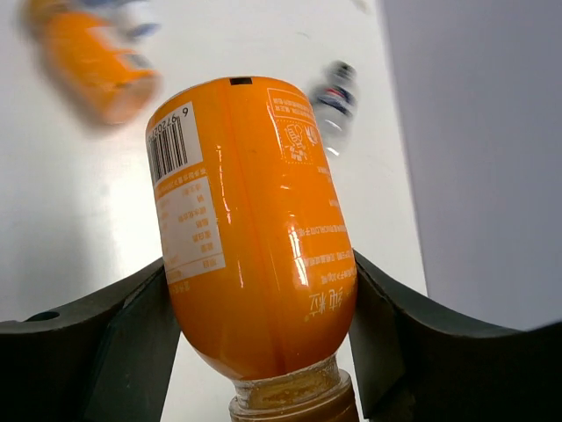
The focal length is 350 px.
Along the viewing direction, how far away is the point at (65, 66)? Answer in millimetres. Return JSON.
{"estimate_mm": 292}
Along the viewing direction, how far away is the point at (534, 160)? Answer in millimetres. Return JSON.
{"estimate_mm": 457}
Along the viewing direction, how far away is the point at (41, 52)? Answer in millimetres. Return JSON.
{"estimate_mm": 320}
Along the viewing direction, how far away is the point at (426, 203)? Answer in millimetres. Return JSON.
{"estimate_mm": 591}
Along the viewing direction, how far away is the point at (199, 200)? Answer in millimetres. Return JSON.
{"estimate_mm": 99}
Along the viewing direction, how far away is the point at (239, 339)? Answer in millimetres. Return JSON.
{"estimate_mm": 93}
